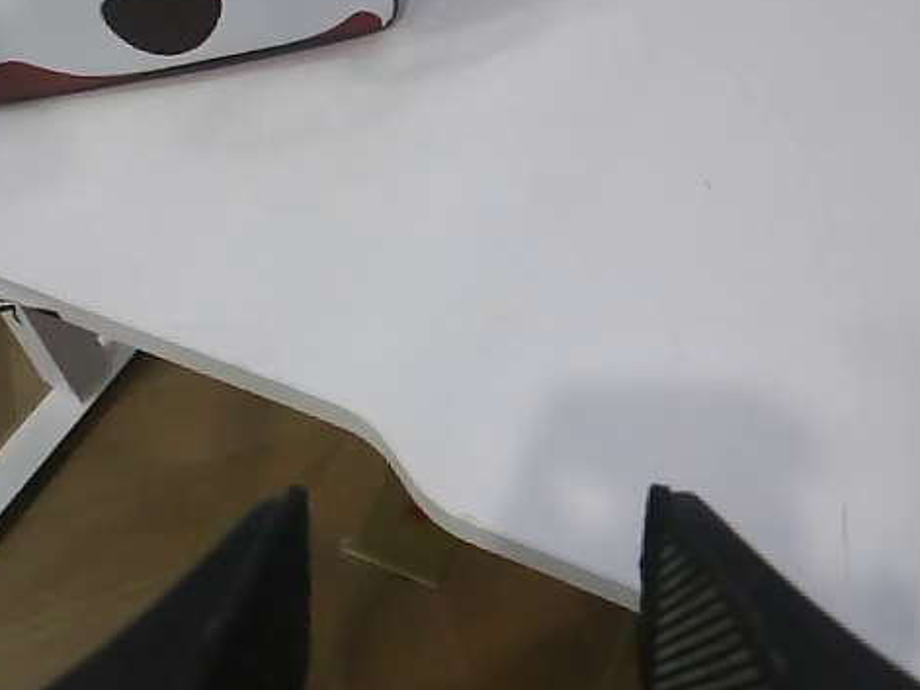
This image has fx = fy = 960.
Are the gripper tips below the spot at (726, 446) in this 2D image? Yes.
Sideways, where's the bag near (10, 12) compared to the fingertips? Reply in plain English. 8.0 inches left, more or less.
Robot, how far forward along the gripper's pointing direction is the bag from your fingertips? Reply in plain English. Still 14.7 inches.
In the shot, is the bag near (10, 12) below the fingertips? No.
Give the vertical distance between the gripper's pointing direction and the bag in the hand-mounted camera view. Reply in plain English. About 1.3 inches up.
